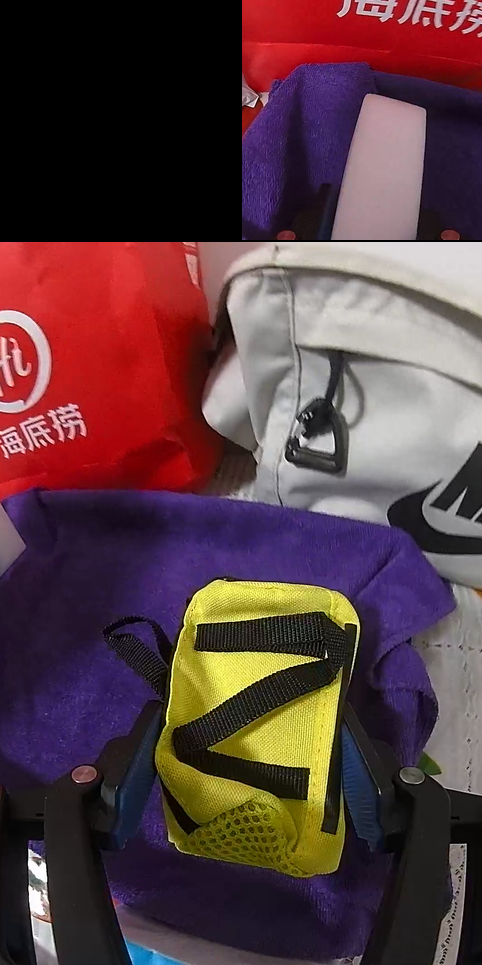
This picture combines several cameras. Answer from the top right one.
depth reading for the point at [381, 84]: 0.159m.
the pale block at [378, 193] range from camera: 0.089m.
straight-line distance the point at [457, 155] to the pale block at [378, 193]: 0.113m.
